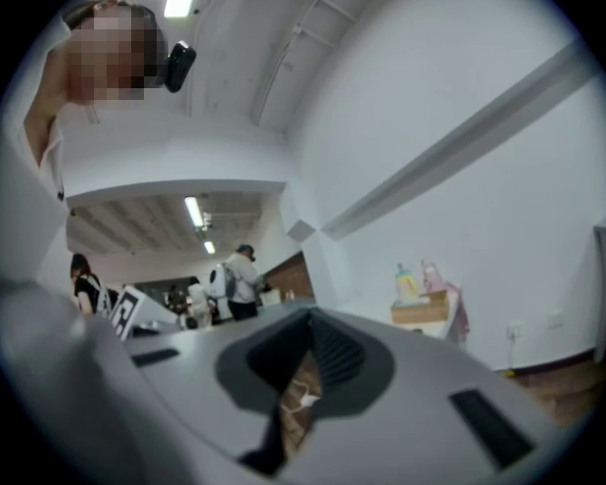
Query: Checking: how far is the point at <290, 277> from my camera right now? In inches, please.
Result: 105.0 in from the camera.
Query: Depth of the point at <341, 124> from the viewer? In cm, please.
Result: Around 98.0 cm.
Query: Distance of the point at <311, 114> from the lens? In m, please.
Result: Its depth is about 1.273 m.
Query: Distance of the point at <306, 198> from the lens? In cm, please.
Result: Approximately 149.9 cm.
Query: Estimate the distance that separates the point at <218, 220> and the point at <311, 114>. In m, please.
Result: Roughly 3.331 m.
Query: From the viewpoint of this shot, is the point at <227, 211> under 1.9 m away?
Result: No.
